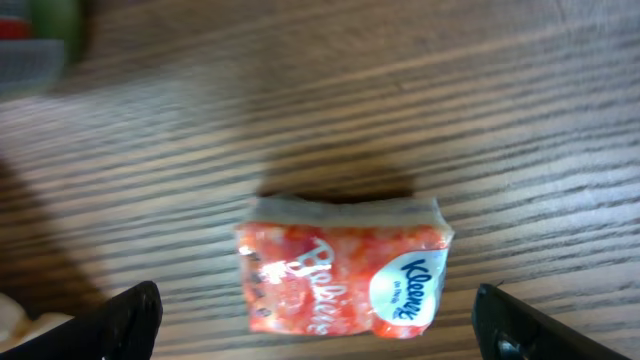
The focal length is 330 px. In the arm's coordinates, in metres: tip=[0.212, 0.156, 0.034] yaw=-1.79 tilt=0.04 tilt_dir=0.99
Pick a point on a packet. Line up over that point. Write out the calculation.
Packet: at (345, 261)
Where the gripper would land: (318, 269)
Offset right in the image ≈ 0.009 m
Offset up in the image ≈ 0.003 m
Image right, in the arm's axes = (cos(yaw), sin(yaw)) = (cos(-1.79), sin(-1.79)) = (-0.217, -0.976)
Image up, in the arm's axes = (-sin(yaw), cos(yaw)) = (0.976, -0.217)
Move = offset right * image right + offset up * image up = 0.009 * (-0.217, -0.976) + 0.003 * (0.976, -0.217) = (0.001, -0.009) m
New position = tip + move = (0.212, 0.156) + (0.001, -0.009) = (0.213, 0.147) m
Distance to move = sqrt(0.001^2 + (-0.009)^2) = 0.009 m
Lined up before the move (within 0.02 m)? 0.009 < 0.02, so yes
